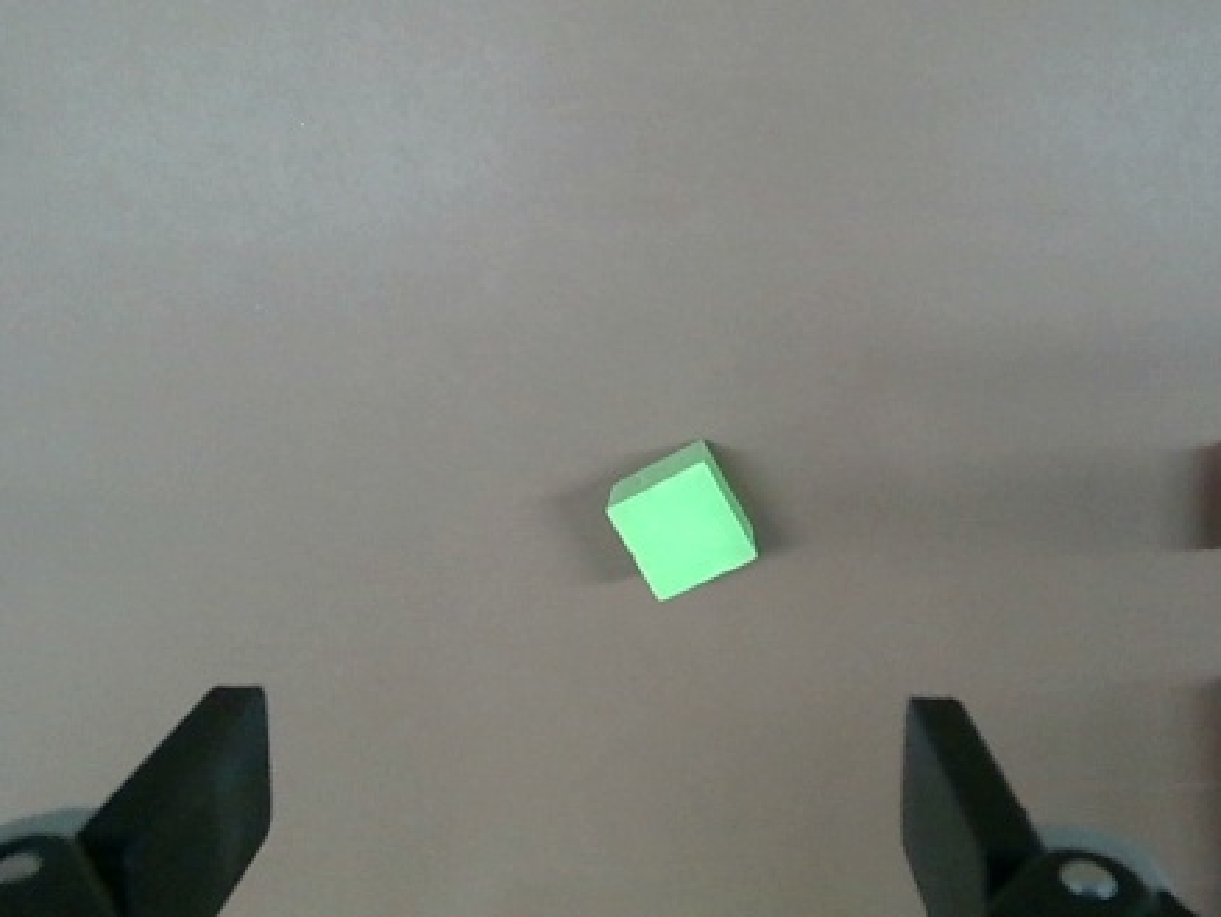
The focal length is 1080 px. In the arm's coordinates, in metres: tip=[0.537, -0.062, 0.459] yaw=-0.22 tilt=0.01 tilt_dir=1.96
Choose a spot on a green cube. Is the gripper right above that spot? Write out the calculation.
Green cube: pixel (681, 522)
Where the gripper would land: (644, 390)
Gap right in the image ≈ 0.020 m
Gap up in the image ≈ -0.063 m
Image right, in the arm's axes = (cos(yaw), sin(yaw)) = (cos(-0.22), sin(-0.22)) = (0.976, -0.218)
Image up, in the arm's axes = (-sin(yaw), cos(yaw)) = (0.218, 0.976)
Move = gap right × image right + gap up × image up = 0.020 × (0.976, -0.218) + (-0.063) × (0.218, 0.976) = (0.006, -0.066) m
New position = tip + move = (0.537, -0.062) + (0.006, -0.066) = (0.543, -0.128) m
Length of the move = √(0.006² + (-0.066)²) = 0.066 m
Lined up (within 0.02 m)? 0.066 ≥ 0.02, so no
